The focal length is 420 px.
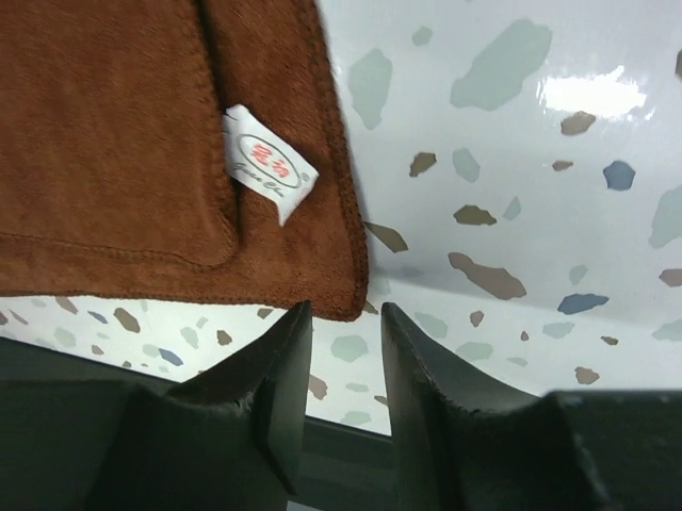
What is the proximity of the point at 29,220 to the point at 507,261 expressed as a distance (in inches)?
8.39

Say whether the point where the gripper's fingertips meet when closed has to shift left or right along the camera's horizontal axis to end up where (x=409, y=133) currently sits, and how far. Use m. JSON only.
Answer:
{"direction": "right", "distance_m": 0.020}

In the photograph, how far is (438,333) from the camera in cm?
17.6

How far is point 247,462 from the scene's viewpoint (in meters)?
0.064

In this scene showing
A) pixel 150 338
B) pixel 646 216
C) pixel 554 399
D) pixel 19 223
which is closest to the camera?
pixel 554 399

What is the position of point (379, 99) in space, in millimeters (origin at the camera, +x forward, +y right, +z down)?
(123, 9, -48)

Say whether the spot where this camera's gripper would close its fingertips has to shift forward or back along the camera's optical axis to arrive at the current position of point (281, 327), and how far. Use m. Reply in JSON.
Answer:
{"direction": "back", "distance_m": 0.033}

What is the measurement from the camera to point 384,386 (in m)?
0.208

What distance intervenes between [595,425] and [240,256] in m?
0.156

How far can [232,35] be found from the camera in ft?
0.388

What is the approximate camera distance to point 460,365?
88mm

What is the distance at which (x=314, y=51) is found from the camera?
0.117 m

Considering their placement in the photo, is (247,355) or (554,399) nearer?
(554,399)

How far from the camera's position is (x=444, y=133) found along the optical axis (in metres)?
0.124

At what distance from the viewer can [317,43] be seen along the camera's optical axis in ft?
0.378

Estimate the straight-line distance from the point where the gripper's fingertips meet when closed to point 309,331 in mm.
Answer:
16

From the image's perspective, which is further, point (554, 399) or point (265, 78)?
point (265, 78)

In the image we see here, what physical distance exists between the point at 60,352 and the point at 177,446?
29.3 centimetres

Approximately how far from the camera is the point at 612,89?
10.6cm

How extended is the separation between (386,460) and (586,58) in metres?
0.220

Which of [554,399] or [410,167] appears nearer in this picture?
[554,399]

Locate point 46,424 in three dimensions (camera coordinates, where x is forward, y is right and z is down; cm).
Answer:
(3.2, -2.3, 1.2)

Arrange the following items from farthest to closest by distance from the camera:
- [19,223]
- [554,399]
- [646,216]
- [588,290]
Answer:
1. [19,223]
2. [588,290]
3. [646,216]
4. [554,399]

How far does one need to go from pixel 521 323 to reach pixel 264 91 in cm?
12.4

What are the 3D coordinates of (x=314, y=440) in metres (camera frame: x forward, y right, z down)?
(0.250, -0.021, 0.107)

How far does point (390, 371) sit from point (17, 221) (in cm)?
19.1

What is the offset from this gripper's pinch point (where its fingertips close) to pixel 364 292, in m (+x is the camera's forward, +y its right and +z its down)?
(0.018, 0.008, -0.006)
